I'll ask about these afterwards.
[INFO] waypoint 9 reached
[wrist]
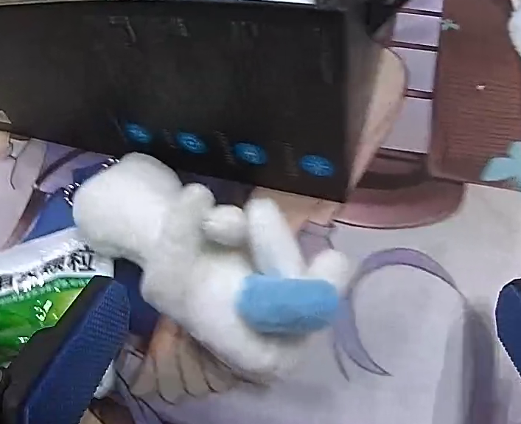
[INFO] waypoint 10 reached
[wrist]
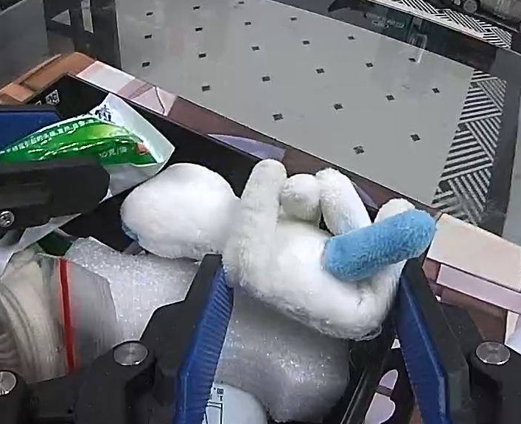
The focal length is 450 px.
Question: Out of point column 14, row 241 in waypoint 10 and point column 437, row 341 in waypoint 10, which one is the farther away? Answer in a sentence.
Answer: It would be point column 14, row 241 in waypoint 10.

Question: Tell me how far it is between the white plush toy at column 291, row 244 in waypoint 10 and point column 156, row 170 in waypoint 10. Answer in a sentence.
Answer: My estimate is 54 millimetres.

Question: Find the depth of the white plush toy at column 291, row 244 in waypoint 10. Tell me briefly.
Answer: 121 millimetres, roughly.

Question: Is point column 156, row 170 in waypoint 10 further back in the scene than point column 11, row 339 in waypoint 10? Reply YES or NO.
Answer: YES

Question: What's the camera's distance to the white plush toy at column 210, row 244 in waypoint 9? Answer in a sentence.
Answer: I'd estimate 123 millimetres.

